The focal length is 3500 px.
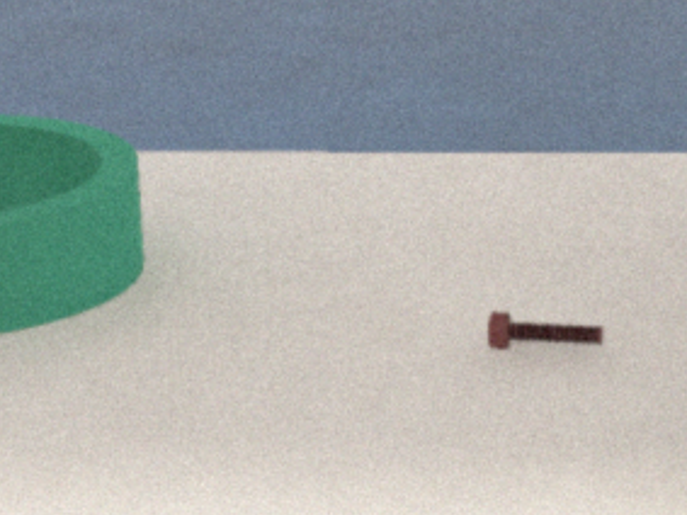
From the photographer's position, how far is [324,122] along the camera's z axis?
1.83 meters

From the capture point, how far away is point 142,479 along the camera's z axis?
650mm

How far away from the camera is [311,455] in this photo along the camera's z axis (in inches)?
25.93

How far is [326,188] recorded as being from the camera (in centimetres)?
82.5

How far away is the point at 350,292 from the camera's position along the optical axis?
0.75 meters

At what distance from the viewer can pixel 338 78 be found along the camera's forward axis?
1.92 meters

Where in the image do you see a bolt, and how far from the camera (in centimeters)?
(537,331), 70.8 centimeters
